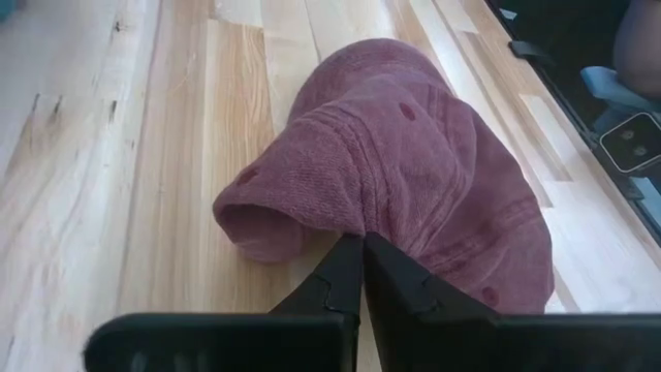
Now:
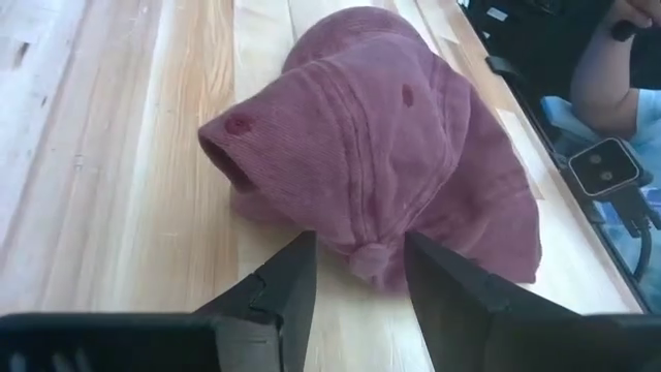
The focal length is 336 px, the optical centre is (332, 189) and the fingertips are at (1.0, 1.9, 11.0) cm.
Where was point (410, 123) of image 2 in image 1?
[420, 135]
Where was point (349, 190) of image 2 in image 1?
[363, 200]
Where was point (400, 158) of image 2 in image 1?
[411, 168]
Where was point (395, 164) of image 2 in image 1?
[406, 175]
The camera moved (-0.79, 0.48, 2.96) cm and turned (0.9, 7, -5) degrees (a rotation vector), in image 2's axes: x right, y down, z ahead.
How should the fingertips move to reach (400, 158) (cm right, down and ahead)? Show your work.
Same point in image 1: (411, 168)
Lens distortion: small
Without the rotation = (411, 168) rotated by (-0.9, -7, 5) degrees = (370, 179)
Parallax in x = 370 - 400 = -30 px
Pixels from centre = 370 - 332 = 38 px
Depth = (focal length × move right - pixels from centre × move ahead) / parallax = (336 × (-0.79) - 38 × 2.96) / (-30) = (-265.44 - 112.48) / (-30) = -377.92 / (-30) = 12.6 cm
Right of the camera = (x - centre x) × depth / focal length = (400 - 332) × 12.6 / 336 = 2.5 cm
Down from the camera = (y - centre y) × depth / focal length = (158 - 189) × 12.6 / 336 = -1.2 cm
From the fingertips = (right, down, depth) - fingertips = (2.5, -1.2, 12.6) - (1.0, 1.9, 11.0) = (1.5, -3.1, 1.6) cm
Between the fingers? no
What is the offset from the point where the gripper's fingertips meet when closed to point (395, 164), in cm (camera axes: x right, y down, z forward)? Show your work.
Same point in image 1: (406, 175)
Lens distortion: small
Without the rotation = (406, 175) rotated by (-0.9, -7, 5) degrees = (365, 185)
Parallax in x = 365 - 395 = -30 px
Pixels from centre = 365 - 332 = 33 px
Depth = (focal length × move right - pixels from centre × move ahead) / parallax = (336 × (-0.79) - 33 × 2.96) / (-30) = (-265.44 - 97.68) / (-30) = -363.12 / (-30) = 12.1 cm
Right of the camera = (x - centre x) × depth / focal length = (395 - 332) × 12.1 / 336 = 2.3 cm
Down from the camera = (y - centre y) × depth / focal length = (164 - 189) × 12.1 / 336 = -0.9 cm
From the fingertips = (right, down, depth) - fingertips = (2.3, -0.9, 12.1) - (1.0, 1.9, 11.0) = (1.3, -2.8, 1.1) cm
Between the fingers? no
